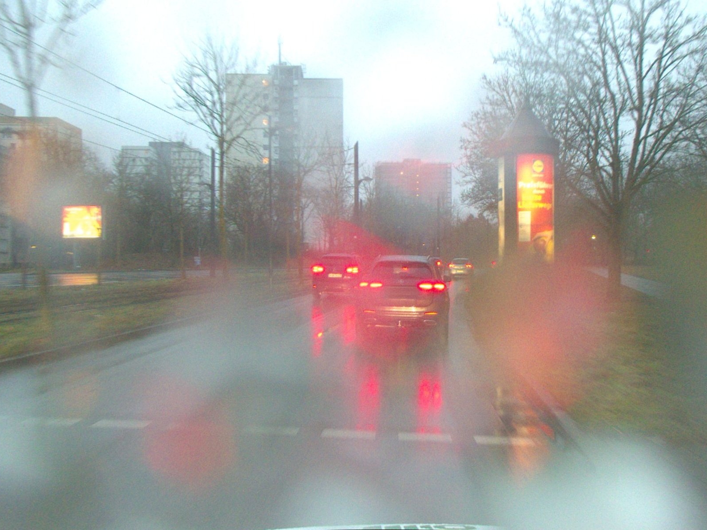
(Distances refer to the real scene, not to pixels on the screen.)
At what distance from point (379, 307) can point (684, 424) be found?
7175 millimetres

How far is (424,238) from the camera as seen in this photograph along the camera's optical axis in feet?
43.1

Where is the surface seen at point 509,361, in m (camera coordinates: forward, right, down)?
(10.53, 2.32, 1.36)

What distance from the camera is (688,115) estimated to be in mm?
19018

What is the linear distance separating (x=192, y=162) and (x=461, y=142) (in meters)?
18.2

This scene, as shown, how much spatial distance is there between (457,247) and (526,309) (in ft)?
18.6

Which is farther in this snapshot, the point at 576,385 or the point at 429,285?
the point at 429,285

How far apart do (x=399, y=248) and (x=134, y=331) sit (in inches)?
203

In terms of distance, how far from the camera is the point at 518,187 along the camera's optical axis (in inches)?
709

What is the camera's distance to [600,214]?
2237 centimetres

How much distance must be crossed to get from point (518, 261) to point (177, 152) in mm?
30145

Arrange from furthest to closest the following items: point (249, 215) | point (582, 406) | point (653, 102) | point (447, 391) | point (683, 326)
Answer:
point (249, 215), point (653, 102), point (683, 326), point (447, 391), point (582, 406)

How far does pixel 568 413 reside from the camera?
7.24m

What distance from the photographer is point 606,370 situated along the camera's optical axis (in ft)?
29.0

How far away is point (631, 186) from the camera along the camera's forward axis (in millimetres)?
21397

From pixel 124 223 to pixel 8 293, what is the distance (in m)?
40.7

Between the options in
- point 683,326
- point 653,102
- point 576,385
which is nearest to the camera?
point 576,385

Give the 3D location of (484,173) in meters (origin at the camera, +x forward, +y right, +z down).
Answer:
(21.18, 3.93, -2.62)

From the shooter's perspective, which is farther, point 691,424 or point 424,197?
point 424,197

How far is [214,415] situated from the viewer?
7269 mm

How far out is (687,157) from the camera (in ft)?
63.4

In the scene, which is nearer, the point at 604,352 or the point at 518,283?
the point at 604,352

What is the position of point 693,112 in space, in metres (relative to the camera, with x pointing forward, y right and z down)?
(19.00, 9.23, -3.95)
